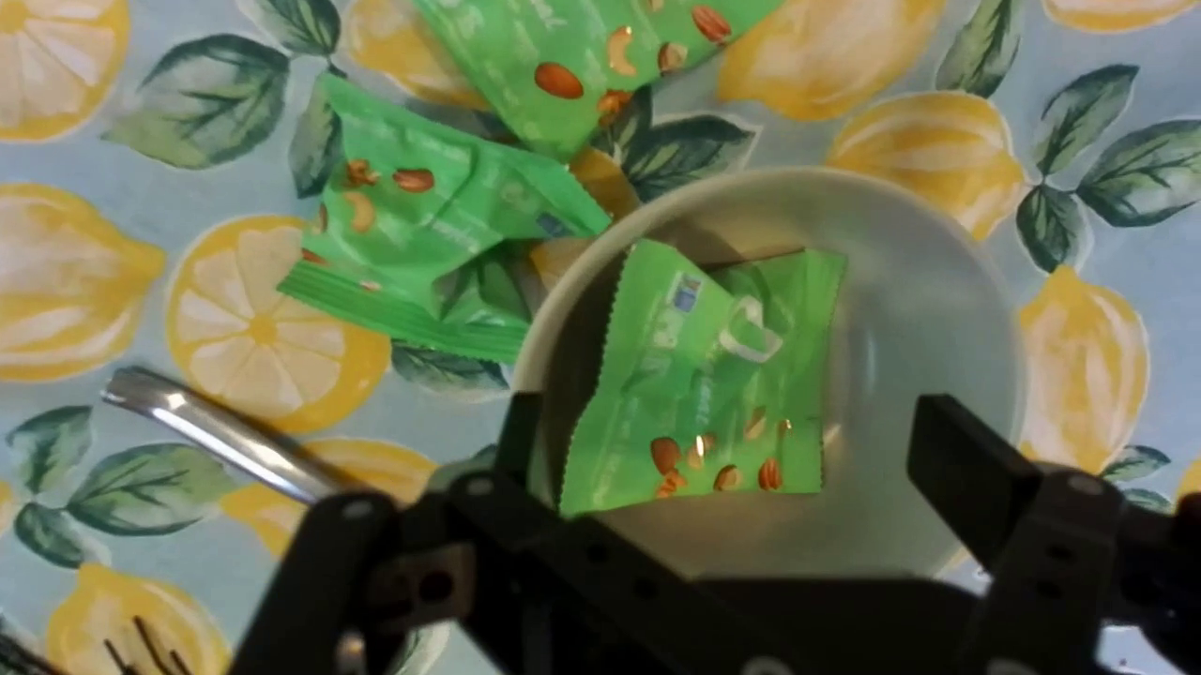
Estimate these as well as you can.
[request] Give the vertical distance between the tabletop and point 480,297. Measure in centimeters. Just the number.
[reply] 2.7
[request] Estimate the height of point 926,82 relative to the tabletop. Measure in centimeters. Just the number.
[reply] 0.0
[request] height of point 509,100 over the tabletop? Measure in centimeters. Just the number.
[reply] 1.6
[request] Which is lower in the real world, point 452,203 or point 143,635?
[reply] point 143,635
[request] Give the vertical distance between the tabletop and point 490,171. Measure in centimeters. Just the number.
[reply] 3.9
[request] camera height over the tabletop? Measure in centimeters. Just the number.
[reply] 23.7
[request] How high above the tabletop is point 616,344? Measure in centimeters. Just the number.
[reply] 5.4
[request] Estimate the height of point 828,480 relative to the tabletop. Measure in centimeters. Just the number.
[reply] 1.7
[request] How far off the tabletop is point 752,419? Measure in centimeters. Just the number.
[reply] 3.2
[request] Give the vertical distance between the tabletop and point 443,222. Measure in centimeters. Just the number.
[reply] 3.6
